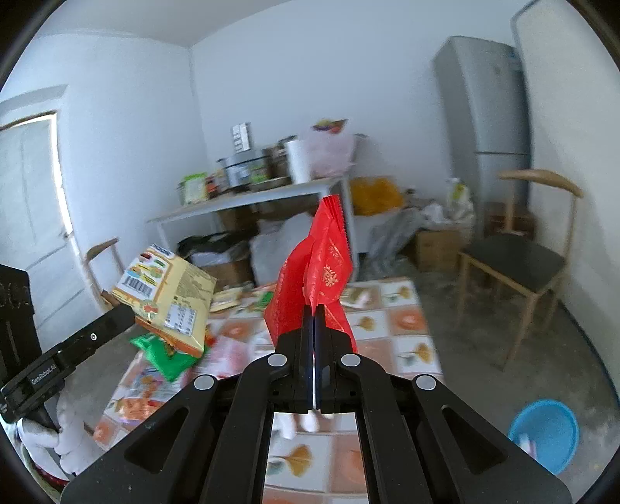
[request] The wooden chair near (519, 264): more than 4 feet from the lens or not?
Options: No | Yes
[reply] No
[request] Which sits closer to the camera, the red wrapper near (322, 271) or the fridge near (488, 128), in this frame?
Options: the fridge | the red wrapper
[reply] the red wrapper
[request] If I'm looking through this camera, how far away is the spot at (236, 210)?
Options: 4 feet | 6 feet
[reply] 6 feet
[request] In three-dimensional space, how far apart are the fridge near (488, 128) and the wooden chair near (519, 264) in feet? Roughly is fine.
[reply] 4 feet
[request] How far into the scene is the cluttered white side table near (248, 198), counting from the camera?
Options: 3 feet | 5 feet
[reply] 3 feet
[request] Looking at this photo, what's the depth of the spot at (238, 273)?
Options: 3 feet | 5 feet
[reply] 5 feet
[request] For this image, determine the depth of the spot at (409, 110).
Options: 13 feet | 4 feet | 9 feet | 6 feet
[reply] 6 feet
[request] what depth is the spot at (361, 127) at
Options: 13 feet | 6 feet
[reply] 6 feet
